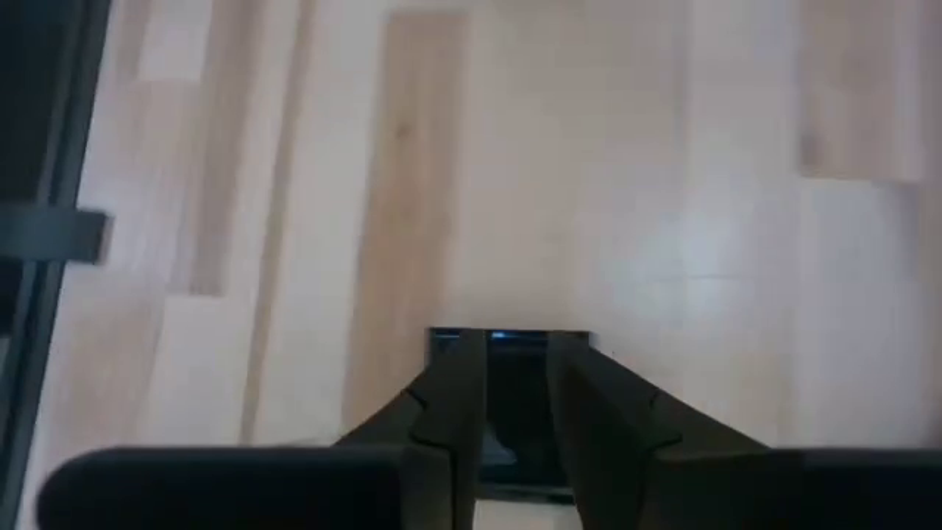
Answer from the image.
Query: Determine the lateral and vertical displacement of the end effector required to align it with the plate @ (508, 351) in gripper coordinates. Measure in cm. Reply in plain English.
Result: Go 0.3 cm right and 4.0 cm down.
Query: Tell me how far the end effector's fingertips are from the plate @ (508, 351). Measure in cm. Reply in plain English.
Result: Close to 7.9 cm.
